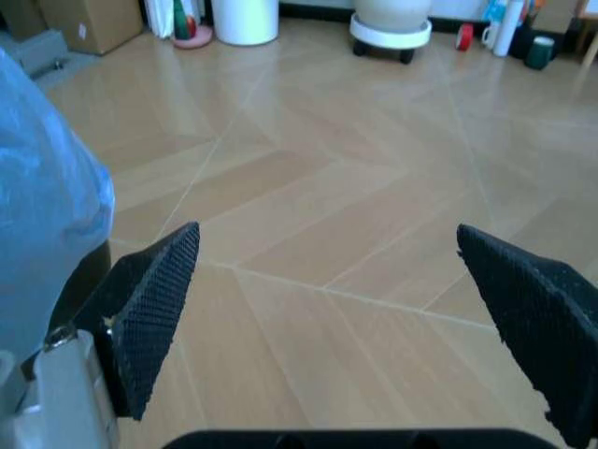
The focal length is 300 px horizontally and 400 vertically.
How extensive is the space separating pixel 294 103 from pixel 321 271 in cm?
66.3

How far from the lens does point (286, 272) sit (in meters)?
0.657

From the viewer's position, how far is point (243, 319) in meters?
0.586

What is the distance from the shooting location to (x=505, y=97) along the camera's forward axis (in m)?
1.240

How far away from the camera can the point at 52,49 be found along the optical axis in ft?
4.181

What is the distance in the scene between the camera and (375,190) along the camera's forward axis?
0.842m

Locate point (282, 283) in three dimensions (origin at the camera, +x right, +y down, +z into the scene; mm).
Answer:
(-30, 89, 641)

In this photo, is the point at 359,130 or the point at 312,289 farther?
the point at 359,130

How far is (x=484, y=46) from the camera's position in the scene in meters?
1.624

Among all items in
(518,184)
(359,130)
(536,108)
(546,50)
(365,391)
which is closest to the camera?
(365,391)

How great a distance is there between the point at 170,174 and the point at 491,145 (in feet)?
3.363

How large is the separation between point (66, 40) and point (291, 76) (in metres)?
1.081

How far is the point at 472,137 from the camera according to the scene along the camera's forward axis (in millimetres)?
1035

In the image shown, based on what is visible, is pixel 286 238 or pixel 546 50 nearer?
pixel 286 238

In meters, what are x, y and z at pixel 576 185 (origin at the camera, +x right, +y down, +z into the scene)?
(0.815, -0.091, 0.877)

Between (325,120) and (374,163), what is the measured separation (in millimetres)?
250

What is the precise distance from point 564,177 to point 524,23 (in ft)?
3.001

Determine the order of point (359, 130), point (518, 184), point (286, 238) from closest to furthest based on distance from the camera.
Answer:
point (286, 238)
point (518, 184)
point (359, 130)

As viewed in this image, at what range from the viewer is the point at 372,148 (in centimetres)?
97.6

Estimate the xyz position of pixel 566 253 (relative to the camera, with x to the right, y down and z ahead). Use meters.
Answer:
(0.640, 0.047, 0.713)

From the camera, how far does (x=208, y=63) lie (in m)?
1.401

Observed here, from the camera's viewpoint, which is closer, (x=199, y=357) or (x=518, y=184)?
(x=199, y=357)

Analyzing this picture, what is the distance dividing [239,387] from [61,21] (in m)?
1.595
